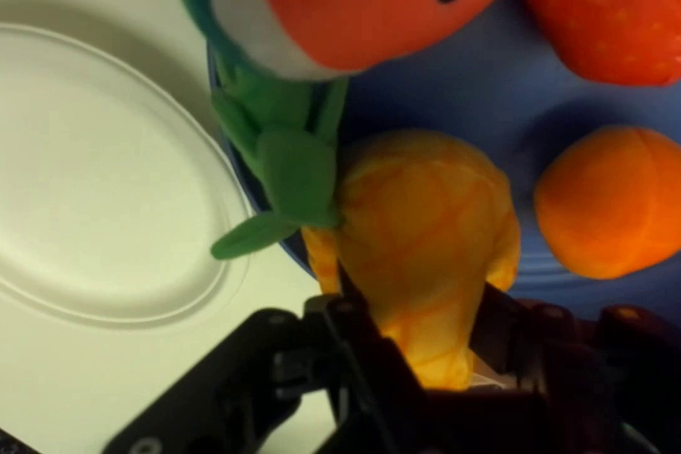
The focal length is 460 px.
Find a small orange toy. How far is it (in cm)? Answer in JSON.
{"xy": [620, 202], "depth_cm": 15.5}
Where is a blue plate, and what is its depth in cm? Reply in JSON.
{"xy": [463, 92], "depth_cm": 18.1}
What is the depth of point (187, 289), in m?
0.267
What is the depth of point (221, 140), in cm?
20.4
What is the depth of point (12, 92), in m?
0.198
